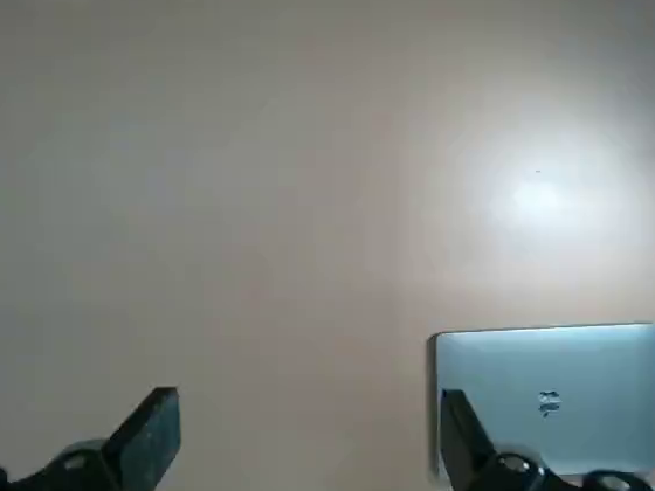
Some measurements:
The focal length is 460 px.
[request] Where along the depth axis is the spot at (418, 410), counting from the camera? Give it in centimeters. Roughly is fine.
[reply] 63 cm
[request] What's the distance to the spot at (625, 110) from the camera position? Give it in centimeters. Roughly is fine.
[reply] 58 cm
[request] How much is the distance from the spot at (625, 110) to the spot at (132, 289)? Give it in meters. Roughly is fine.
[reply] 0.70 m
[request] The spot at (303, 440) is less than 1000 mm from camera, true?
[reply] yep
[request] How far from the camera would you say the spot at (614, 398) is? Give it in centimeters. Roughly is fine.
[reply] 61 cm
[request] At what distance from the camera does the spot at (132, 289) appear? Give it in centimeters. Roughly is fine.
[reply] 62 cm
